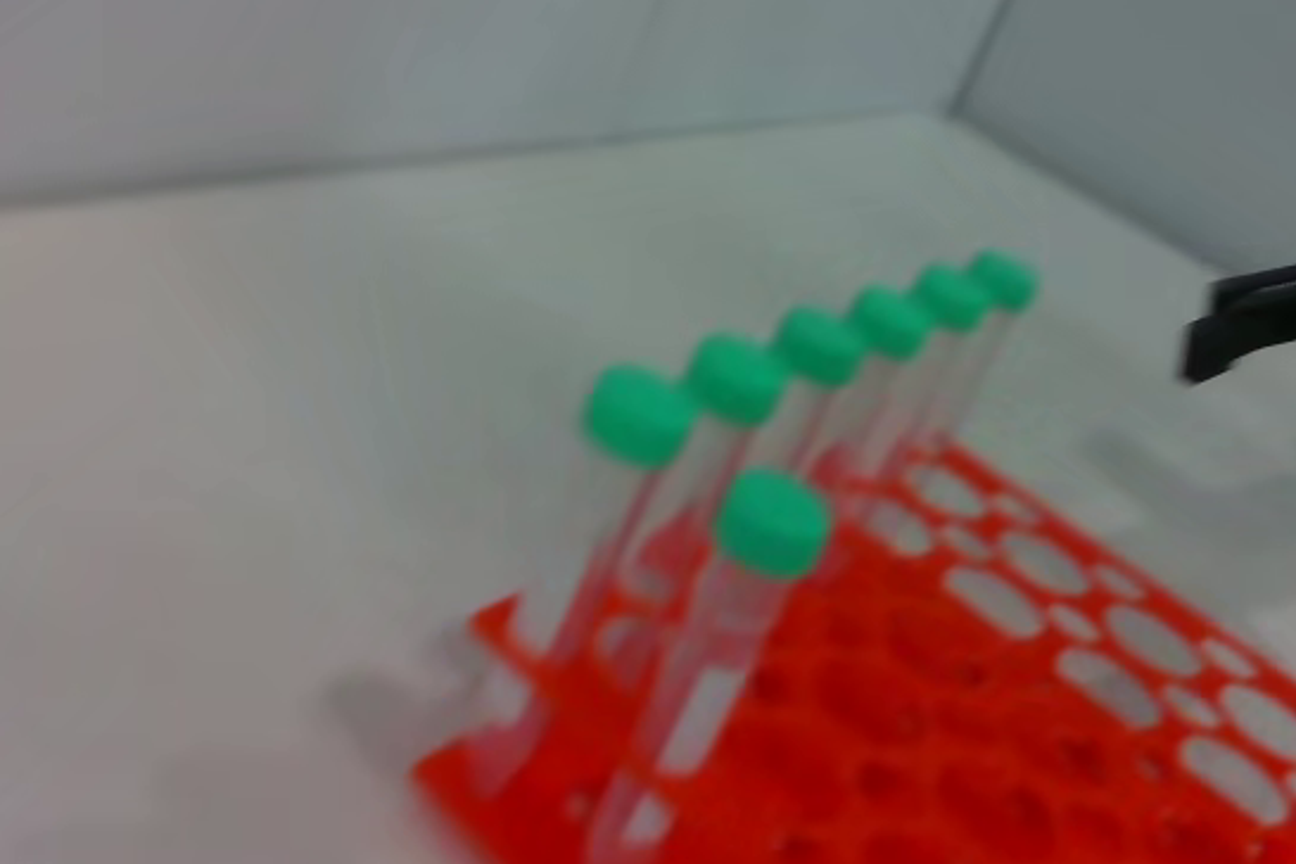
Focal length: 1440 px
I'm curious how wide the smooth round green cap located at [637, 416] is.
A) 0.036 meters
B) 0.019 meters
B) 0.019 meters
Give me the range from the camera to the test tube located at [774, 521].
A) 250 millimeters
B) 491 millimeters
A) 250 millimeters
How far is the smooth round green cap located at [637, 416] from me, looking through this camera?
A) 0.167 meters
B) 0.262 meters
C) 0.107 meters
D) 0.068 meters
B) 0.262 meters
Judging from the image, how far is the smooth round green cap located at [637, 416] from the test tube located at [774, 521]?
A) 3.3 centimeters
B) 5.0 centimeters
A) 3.3 centimeters
